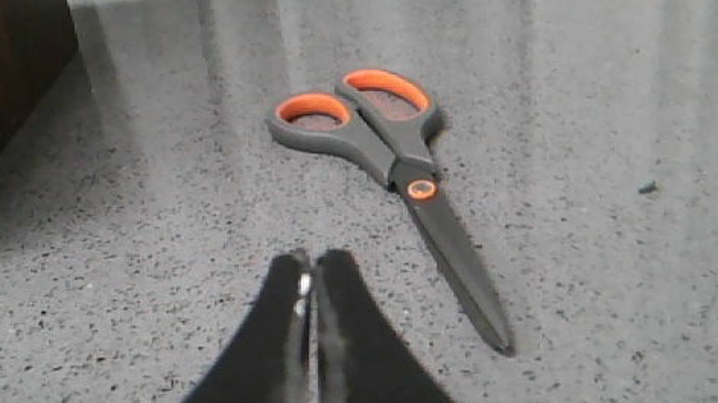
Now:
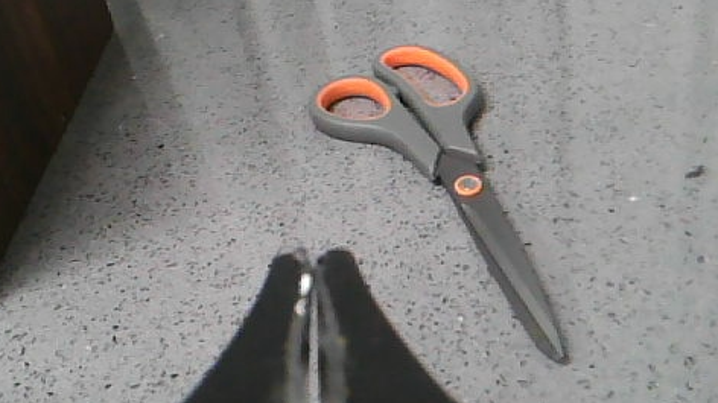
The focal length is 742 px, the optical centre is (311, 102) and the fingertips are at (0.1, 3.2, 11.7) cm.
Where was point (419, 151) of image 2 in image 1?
[374, 158]
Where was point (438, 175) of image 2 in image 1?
[393, 181]
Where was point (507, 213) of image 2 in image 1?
[459, 219]
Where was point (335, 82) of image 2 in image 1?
[296, 97]
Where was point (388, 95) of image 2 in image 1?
[348, 109]
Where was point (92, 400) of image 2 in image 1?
[8, 381]
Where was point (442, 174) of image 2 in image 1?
[396, 180]
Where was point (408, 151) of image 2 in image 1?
[364, 159]
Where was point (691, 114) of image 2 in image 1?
[645, 139]
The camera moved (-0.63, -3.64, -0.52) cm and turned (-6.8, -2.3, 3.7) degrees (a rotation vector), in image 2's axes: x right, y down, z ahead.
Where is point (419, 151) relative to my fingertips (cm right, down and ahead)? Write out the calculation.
Match in image 1: (374, 158)
Lens distortion: small
Without the rotation = (374, 158) rotated by (6.8, 2.3, -3.7) degrees = (405, 65)
Shift in y = 65 − 151 = -86 px
Pixels from centre = 65 − 102 = -37 px
Depth = (focal length × move down − pixels from centre × move ahead) / shift = (742 × (-3.64) − (-37) × (-0.52)) / (-86) = (-2700.88 − 19.24) / (-86) = -2720.12 / (-86) = 31.6 cm
Right of the camera = (x − centre x) × depth / focal length = (419 − 311) × 31.6 / 742 = 4.6 cm
Down from the camera = (y − centre y) × depth / focal length = (151 − 102) × 31.6 / 742 = 2.1 cm
Offset = (right, down, depth) − fingertips = (4.6, 2.1, 31.6) − (0.1, 3.2, 11.7) = (4.5, -1.1, 19.9) cm
If I closed now, would that point be between the fingertips? no
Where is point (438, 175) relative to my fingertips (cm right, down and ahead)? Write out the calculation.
Match in image 1: (393, 181)
Lens distortion: small
Without the rotation = (393, 181) rotated by (6.8, 2.3, -3.7) degrees = (425, 86)
Shift in y = 86 − 175 = -89 px
Pixels from centre = 86 − 102 = -16 px
Depth = (focal length × move down − pixels from centre × move ahead) / shift = (742 × (-3.64) − (-16) × (-0.52)) / (-89) = (-2700.88 − 8.32) / (-89) = -2709.2 / (-89) = 30.4 cm
Right of the camera = (x − centre x) × depth / focal length = (438 − 311) × 30.4 / 742 = 5.2 cm
Down from the camera = (y − centre y) × depth / focal length = (175 − 102) × 30.4 / 742 = 3.0 cm
Offset = (right, down, depth) − fingertips = (5.2, 3.0, 30.4) − (0.1, 3.2, 11.7) = (5.1, -0.2, 18.7) cm
If I closed now, would that point be between the fingertips? no
